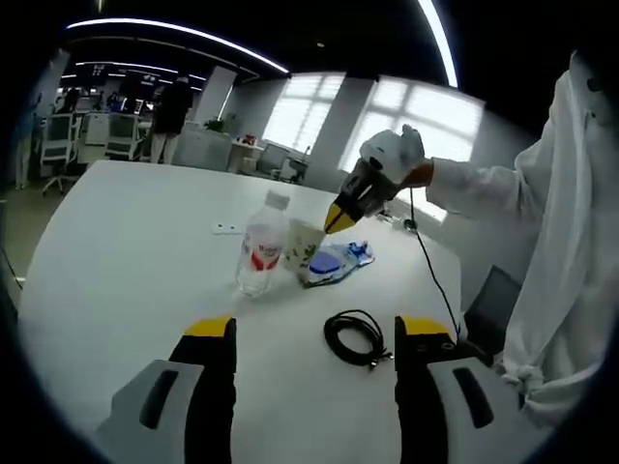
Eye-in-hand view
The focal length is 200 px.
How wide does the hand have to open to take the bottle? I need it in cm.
~5.8cm

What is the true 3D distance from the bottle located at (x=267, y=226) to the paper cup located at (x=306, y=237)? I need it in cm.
~7.3cm

